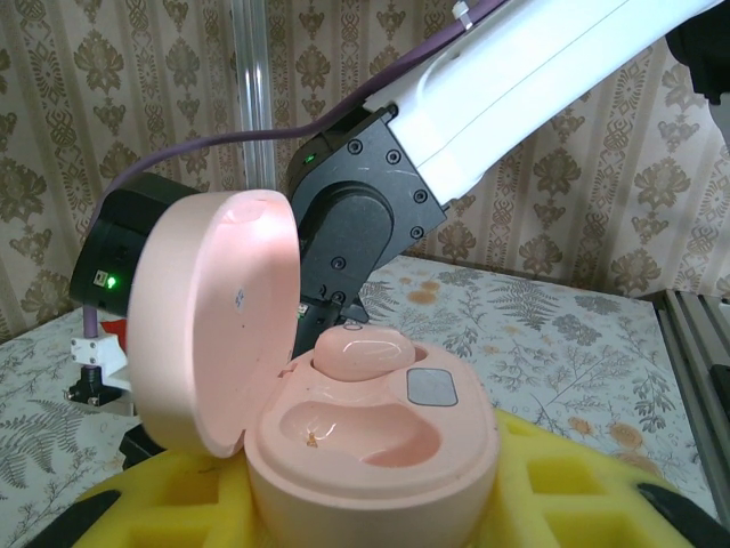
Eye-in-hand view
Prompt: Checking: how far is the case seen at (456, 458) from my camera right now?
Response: ~5.8 cm

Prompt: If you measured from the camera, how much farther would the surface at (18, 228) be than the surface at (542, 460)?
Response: ~44.3 cm

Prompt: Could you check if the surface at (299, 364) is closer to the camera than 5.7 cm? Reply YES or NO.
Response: NO

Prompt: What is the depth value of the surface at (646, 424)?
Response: ~41.2 cm

